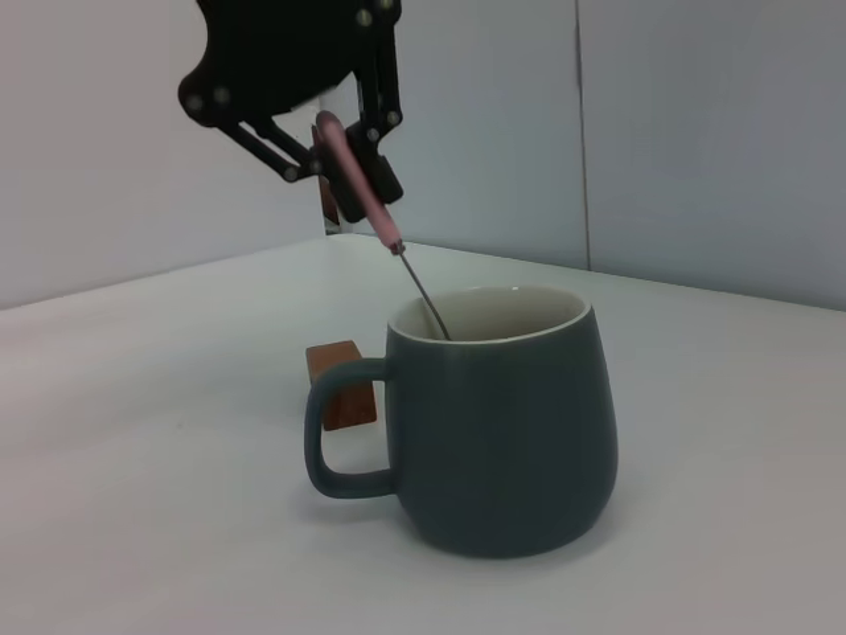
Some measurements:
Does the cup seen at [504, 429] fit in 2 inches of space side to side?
Nope.
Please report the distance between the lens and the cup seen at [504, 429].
Its depth is about 11.1 inches.
